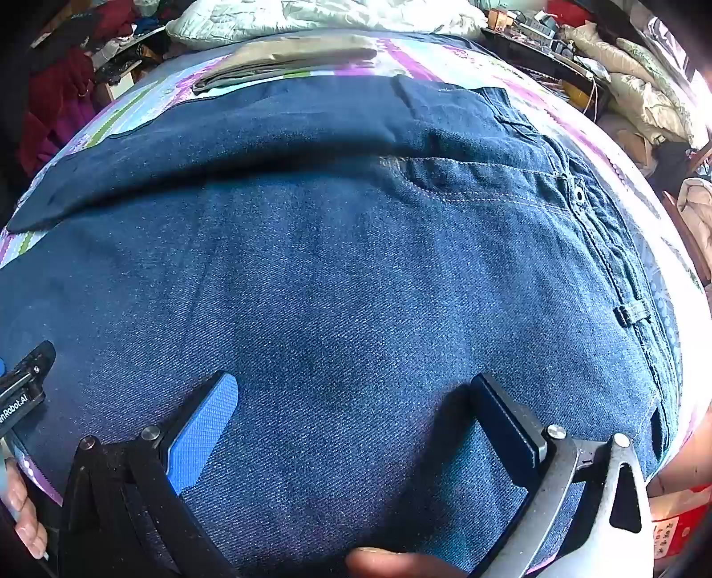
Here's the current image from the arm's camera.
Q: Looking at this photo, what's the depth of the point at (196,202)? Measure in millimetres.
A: 146
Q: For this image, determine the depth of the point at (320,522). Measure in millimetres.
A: 72
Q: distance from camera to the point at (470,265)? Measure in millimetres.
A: 129
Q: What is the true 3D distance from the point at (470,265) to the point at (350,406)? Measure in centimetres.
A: 8.9
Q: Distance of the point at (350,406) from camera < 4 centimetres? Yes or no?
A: no
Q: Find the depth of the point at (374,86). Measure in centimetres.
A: 24.6
